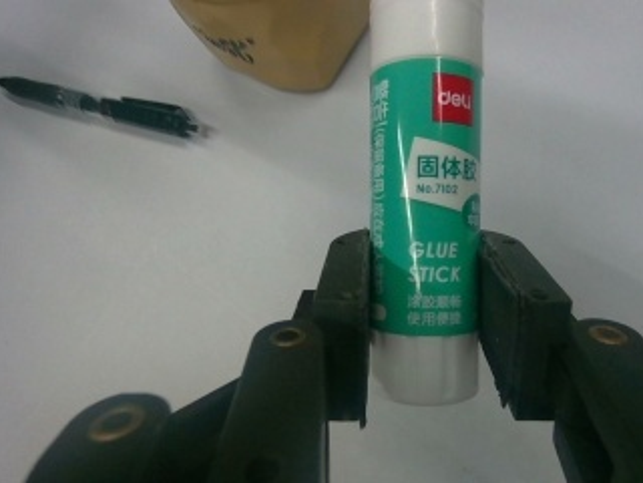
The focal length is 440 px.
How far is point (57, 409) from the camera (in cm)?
18.7
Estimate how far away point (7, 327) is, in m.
0.206
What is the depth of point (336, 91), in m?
0.198
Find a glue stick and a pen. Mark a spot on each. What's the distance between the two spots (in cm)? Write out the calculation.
Glue stick: pixel (424, 31), depth ~ 7.5 cm
Pen: pixel (149, 115), depth ~ 21.0 cm
Offset across the image ~ 12.3 cm
Depth offset = 21.0 - 7.5 = 13.5 cm
Straight-line distance = sqrt(offset across the image**2 + depth offset**2) = sqrt(12.3**2 + 13.5**2) = 18.3 cm
